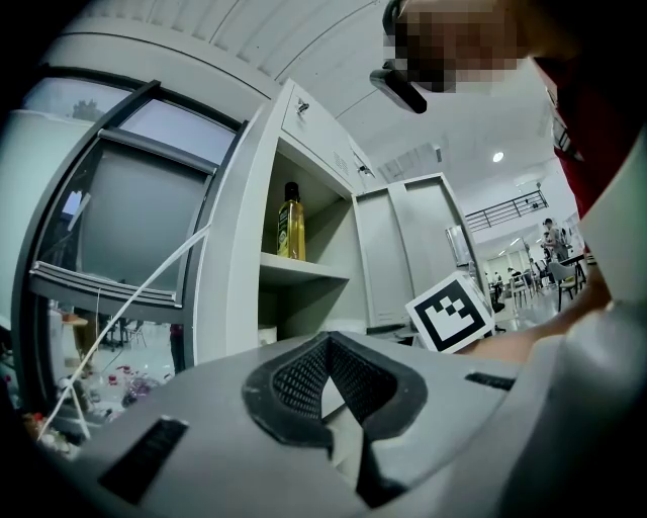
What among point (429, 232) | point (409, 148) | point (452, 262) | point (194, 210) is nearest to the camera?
point (452, 262)

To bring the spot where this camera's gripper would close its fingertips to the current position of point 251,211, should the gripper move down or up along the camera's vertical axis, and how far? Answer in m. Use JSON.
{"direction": "up", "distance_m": 0.106}

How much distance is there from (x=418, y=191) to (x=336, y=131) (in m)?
0.408

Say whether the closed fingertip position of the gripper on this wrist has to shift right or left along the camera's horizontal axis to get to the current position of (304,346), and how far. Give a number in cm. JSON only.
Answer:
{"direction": "left", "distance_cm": 2.1}

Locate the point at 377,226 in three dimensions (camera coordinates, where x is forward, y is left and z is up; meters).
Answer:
(0.373, -0.133, 0.080)

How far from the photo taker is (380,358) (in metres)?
0.065

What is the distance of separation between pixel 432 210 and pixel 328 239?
11.85 inches

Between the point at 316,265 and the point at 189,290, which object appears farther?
the point at 189,290

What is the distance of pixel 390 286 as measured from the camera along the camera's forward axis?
322mm

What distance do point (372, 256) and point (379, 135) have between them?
2100mm

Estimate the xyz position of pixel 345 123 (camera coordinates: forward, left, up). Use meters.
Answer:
(1.444, -0.235, 1.568)

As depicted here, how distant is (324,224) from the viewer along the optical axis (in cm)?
49.9

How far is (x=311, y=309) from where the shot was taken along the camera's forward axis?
458 mm

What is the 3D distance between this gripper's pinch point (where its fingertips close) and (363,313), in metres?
0.258

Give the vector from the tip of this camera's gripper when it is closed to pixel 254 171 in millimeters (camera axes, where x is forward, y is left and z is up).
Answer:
(67, 102, 168)

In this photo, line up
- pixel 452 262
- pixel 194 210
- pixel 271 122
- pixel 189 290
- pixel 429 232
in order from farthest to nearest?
pixel 194 210
pixel 189 290
pixel 429 232
pixel 452 262
pixel 271 122

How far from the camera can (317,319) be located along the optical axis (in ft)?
1.418

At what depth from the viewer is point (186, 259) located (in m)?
0.589

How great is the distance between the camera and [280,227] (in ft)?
1.031

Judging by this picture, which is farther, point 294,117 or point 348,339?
point 294,117

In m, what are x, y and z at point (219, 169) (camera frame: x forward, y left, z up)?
(0.800, 0.687, 0.577)

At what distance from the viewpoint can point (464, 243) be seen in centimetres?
26.8

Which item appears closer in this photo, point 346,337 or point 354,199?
point 346,337

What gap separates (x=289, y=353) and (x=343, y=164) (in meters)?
0.497

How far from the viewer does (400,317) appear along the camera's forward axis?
294 millimetres

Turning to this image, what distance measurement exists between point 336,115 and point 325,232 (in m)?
1.741

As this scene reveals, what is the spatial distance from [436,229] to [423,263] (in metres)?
0.094
